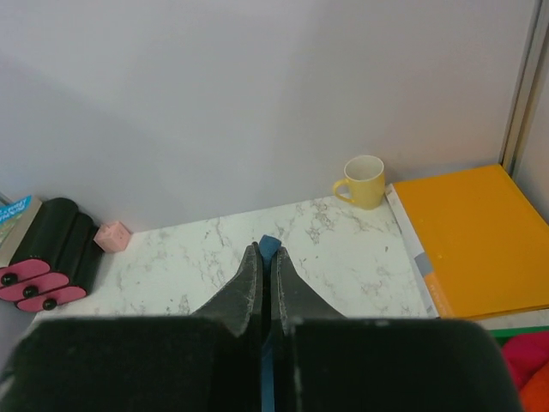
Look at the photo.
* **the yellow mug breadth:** 8.8 cm.
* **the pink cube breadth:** 9.1 cm.
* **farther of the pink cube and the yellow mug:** The pink cube.
